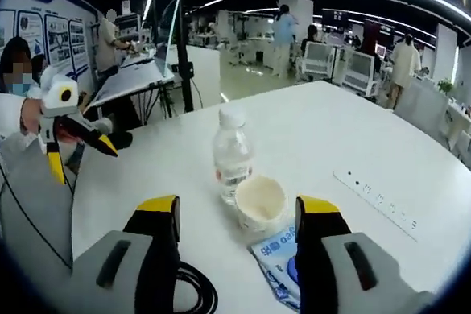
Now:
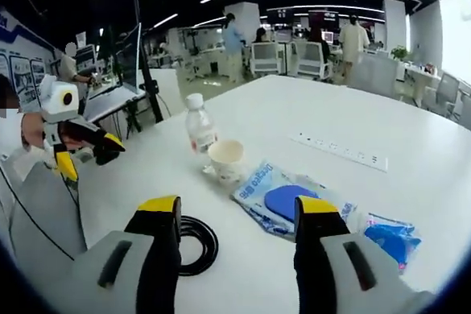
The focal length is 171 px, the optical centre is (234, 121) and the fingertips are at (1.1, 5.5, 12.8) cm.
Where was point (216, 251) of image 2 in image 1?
[213, 309]
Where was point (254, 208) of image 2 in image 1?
[272, 272]
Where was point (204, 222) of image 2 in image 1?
[205, 276]
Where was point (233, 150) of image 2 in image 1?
[270, 195]
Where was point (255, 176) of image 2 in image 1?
[287, 232]
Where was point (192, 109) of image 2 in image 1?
[227, 128]
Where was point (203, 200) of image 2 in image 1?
[214, 241]
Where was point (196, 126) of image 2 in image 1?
[226, 147]
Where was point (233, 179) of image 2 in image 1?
[258, 230]
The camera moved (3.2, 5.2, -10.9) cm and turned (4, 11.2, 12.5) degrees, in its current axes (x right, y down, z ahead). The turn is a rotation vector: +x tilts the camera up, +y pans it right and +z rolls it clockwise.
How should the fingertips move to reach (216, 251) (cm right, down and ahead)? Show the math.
Match in image 1: (213, 309)
Lens distortion: too large to triangulate
Depth by eye ~ 19.9 cm
Right of the camera ~ -2.6 cm
Down from the camera ~ 19.4 cm
From the fingertips = (right, down, depth) - fingertips = (-2.6, 19.4, 19.9) - (1.1, 5.5, 12.8) = (-3.7, 13.9, 7.1) cm
Would closing now pinch that exact spot? no
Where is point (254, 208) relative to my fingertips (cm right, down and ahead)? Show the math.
Match in image 1: (272, 272)
Lens distortion: too large to triangulate
Depth by eye ~ 26.5 cm
Right of the camera ~ 3.4 cm
Down from the camera ~ 15.1 cm
From the fingertips = (right, down, depth) - fingertips = (3.4, 15.1, 26.5) - (1.1, 5.5, 12.8) = (2.3, 9.6, 13.7) cm
Would closing now pinch that exact spot? no
